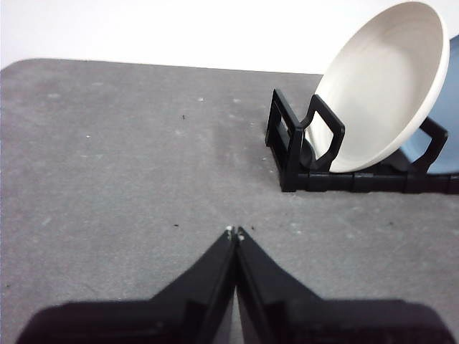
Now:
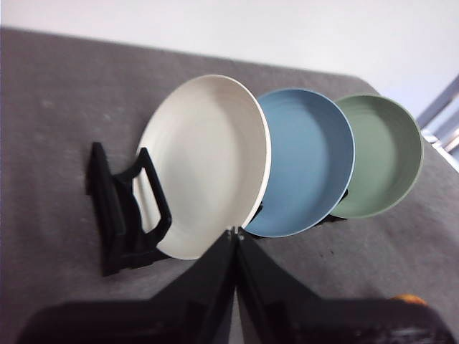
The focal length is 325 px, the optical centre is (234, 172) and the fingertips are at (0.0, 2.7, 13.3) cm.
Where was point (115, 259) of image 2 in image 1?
[292, 176]
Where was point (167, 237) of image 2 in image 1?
[338, 161]
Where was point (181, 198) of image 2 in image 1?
[351, 133]
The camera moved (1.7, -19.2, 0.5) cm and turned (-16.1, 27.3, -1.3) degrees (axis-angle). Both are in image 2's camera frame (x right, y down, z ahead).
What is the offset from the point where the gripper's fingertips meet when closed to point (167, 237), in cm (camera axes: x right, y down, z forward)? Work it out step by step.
In image 1: (338, 161)
Lens distortion: small
Without the rotation = (338, 161) rotated by (16.1, -27.3, 1.3) degrees = (181, 67)
Shift in y = 67 - 237 = -170 px
Pixels from centre = 67 - 172 = -105 px
Depth = (focal length × move down - pixels from centre × move ahead) / shift = (325 × (-19.2) - (-105) × 0.5) / (-170) = (-6240 - (-52.5)) / (-170) = -6187.5 / (-170) = 36.4 cm
Right of the camera = (x - centre x) × depth / focal length = (167 - 234) × 36.4 / 325 = -7.5 cm
Down from the camera = (y - centre y) × depth / focal length = (237 - 172) × 36.4 / 325 = 7.3 cm
From the fingertips = (right, down, depth) - fingertips = (-7.5, 7.3, 36.4) - (0.0, 2.7, 13.3) = (-7.5, 4.6, 23.1) cm
Is that point where the fingertips would close? no
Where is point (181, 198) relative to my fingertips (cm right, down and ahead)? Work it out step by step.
In image 1: (351, 133)
Lens distortion: small
Without the rotation = (351, 133) rotated by (16.1, -27.3, 1.3) degrees = (195, 39)
Shift in y = 39 - 198 = -159 px
Pixels from centre = 39 - 172 = -133 px
Depth = (focal length × move down - pixels from centre × move ahead) / shift = (325 × (-19.2) - (-133) × 0.5) / (-159) = (-6240 - (-66.5)) / (-159) = -6173.5 / (-159) = 38.8 cm
Right of the camera = (x - centre x) × depth / focal length = (181 - 234) × 38.8 / 325 = -6.3 cm
Down from the camera = (y - centre y) × depth / focal length = (198 - 172) × 38.8 / 325 = 3.1 cm
From the fingertips = (right, down, depth) - fingertips = (-6.3, 3.1, 38.8) - (0.0, 2.7, 13.3) = (-6.3, 0.4, 25.5) cm
Is that point where the fingertips would close? no
